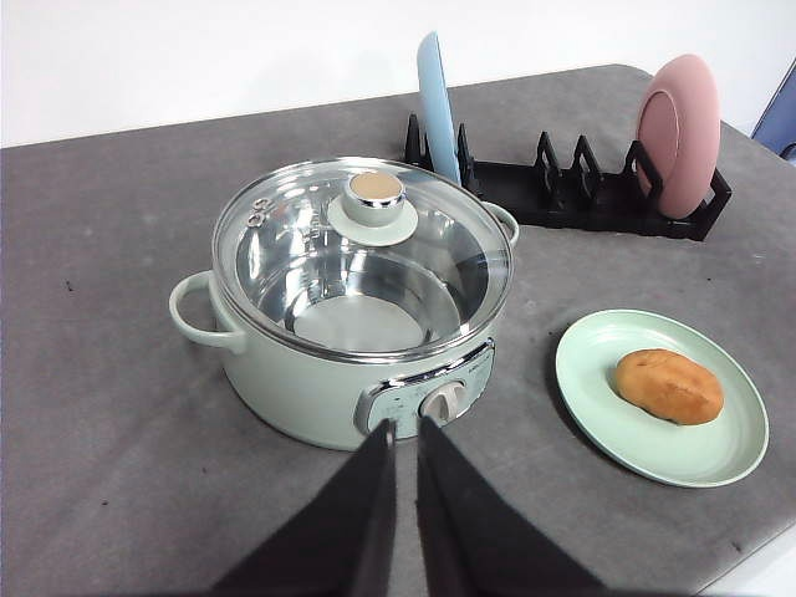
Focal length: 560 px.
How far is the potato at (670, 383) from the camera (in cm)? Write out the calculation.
Actual span ≈ 6.1 cm
Edges: (655, 414), (684, 357)
Span in pixels = √((684 - 655)² + (414 - 357)²) = 64 px
Distance from the camera = focal length · actual span / span in pixels = 560 · 6.1 / 64 = 53.4 cm
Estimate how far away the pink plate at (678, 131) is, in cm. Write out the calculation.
Actual span ≈ 19.3 cm
Edges: (678, 57), (678, 218)
Span in pixels = 218 - 57 = 161 px
Distance from the camera = focal length · actual span / span in pixels = 560 · 19.3 / 161 = 67.1 cm
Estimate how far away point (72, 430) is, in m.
0.467
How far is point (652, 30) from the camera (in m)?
1.186
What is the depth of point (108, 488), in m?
0.437
